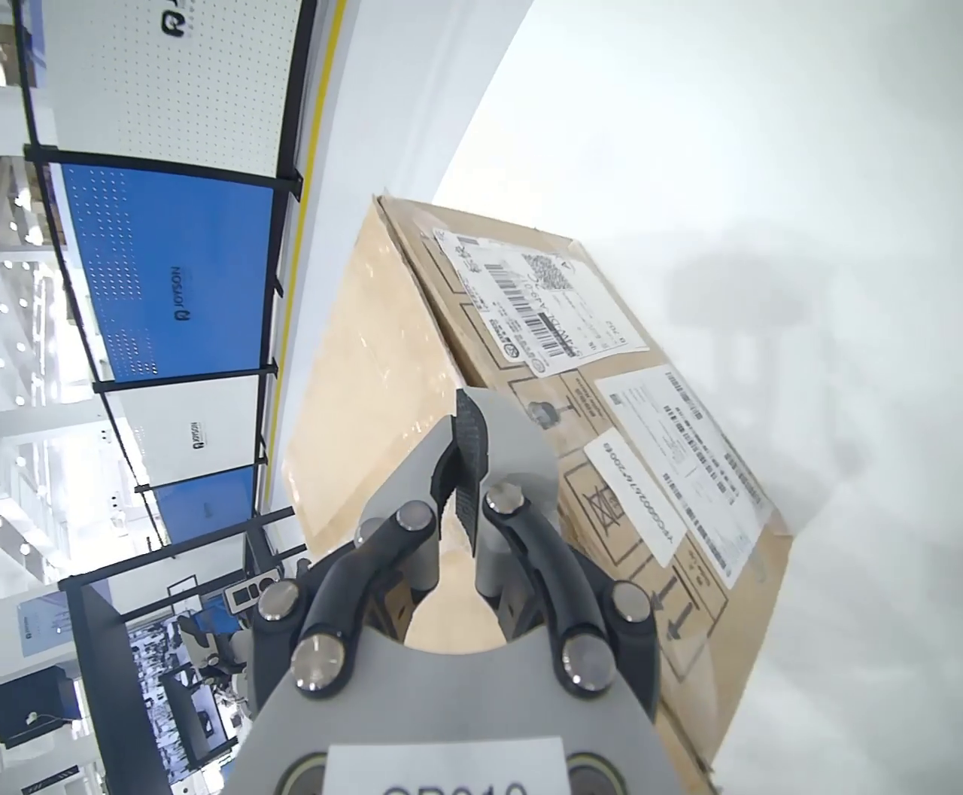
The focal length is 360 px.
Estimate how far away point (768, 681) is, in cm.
21.0
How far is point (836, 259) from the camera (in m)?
0.16
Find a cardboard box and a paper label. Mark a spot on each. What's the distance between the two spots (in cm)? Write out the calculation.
Cardboard box: pixel (409, 330), depth ≈ 17.1 cm
Paper label: pixel (720, 501), depth ≈ 17.6 cm
Gap across the image ≈ 17.6 cm
Depth gap = 17.6 − 17.1 = 0.5 cm
Distance = √(gap across the image² + depth gap²) = √(17.6² + 0.5²) = 17.6 cm
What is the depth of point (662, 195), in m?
0.21
